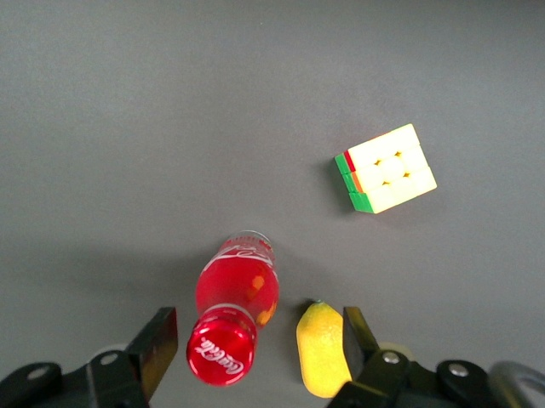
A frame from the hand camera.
Operator: How much distance separates the camera from the spot at pixel column 248, row 50 in cm?
Robot: 30.5 cm
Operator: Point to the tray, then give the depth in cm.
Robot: No tray visible
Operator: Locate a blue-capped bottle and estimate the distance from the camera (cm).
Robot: Not in view
Operator: What's the depth to the spot at pixel column 67, row 383 in cm?
Robot: 9.9 cm
